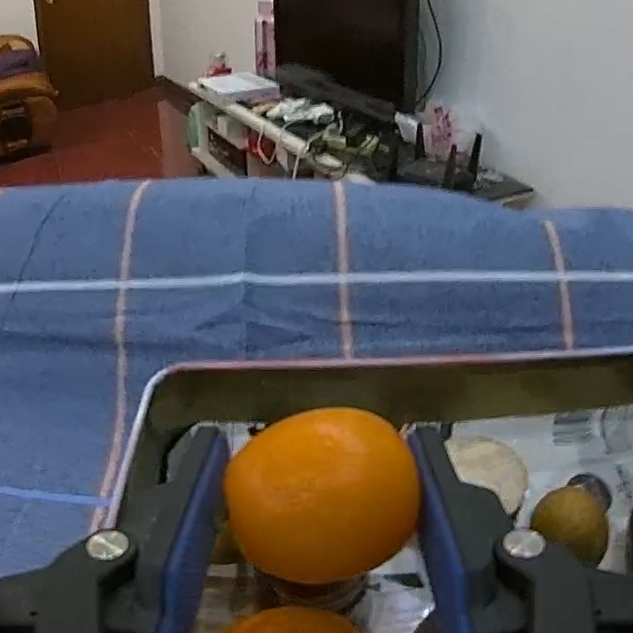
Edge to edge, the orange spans 1.4 inches.
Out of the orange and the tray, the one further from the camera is the tray.
